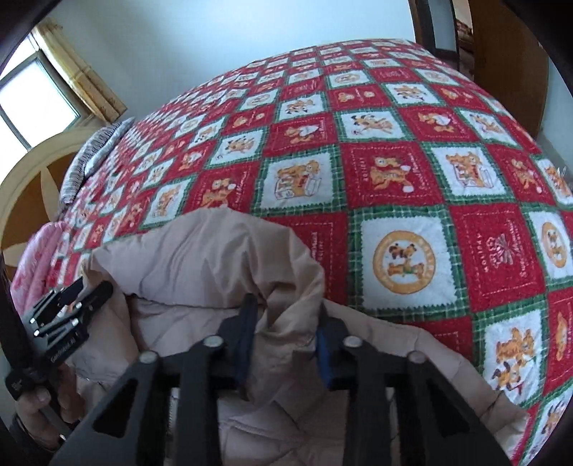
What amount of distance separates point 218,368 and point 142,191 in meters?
0.42

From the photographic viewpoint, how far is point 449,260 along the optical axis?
0.457 ft

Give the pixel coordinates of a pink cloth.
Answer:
(39, 258)

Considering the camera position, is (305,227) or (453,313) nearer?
(453,313)

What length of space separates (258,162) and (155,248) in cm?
17.5

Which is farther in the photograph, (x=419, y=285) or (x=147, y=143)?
(x=147, y=143)

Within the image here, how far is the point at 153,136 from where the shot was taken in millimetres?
596

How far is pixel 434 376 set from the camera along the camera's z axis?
2.00 inches

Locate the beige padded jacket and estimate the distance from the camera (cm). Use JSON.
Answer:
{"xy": [215, 258], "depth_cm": 14.3}

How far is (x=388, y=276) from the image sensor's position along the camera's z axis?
6.04 inches

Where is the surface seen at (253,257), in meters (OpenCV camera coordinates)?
(-0.016, 0.008, 0.127)

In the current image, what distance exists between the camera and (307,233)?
0.643 ft

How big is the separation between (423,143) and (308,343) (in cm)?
26.0

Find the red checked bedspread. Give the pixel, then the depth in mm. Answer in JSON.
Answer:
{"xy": [394, 161], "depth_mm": 207}

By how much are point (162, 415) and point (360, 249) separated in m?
0.17

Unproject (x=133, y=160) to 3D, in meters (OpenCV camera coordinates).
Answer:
(-0.457, -0.259, 0.532)

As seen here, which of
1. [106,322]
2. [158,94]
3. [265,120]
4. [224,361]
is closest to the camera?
[224,361]

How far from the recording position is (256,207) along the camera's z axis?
0.23 m

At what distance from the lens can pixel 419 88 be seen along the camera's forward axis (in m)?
0.27

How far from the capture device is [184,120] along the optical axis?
0.54 meters
